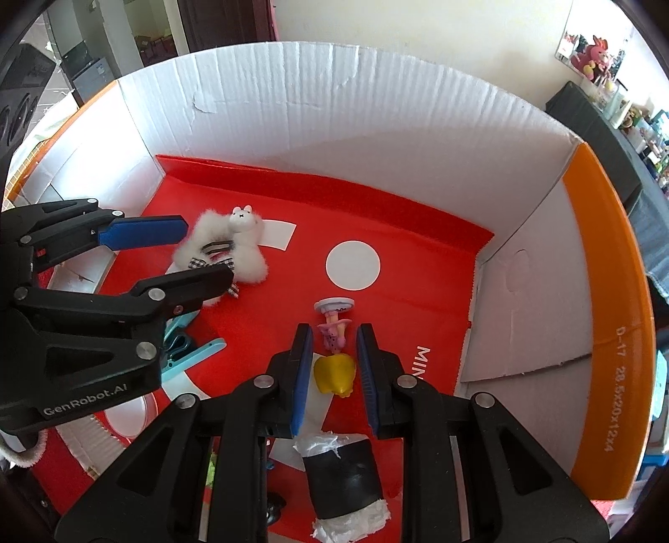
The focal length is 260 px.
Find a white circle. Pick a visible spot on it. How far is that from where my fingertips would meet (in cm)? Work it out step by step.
Where the fingertips would meet: at (334, 337), depth ≈ 12.9 cm
White circle: at (351, 265), depth ≈ 15.3 cm
Forward = object depth − fingertip depth = 15.3 − 12.9 = 2.4 cm
Right of the fingertips ≈ 1.0 cm
Down from the fingertips ≈ -3.7 cm
Total distance = √(forward² + right² + down²) = √(2.4² + 1.0² + (-3.7)²) = 4.5 cm
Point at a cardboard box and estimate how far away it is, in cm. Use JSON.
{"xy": [251, 91], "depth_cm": 10.8}
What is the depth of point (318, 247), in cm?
15.8
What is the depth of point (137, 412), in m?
0.096
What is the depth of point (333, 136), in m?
0.122
